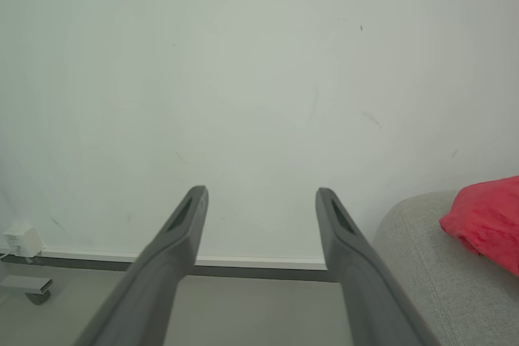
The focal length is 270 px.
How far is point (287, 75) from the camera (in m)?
0.529
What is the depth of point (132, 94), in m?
0.605
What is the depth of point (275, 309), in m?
0.677
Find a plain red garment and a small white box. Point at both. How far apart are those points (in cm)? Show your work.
Plain red garment: at (499, 208), depth ~ 26.7 cm
Small white box: at (22, 236), depth ~ 83.0 cm
Difference in the image plane ~ 99.9 cm
Depth difference = 83.0 - 26.7 = 56.3 cm
Total distance = sqrt(difference in the image plane**2 + depth difference**2) = sqrt(99.9**2 + 56.3**2) = 114.7 cm
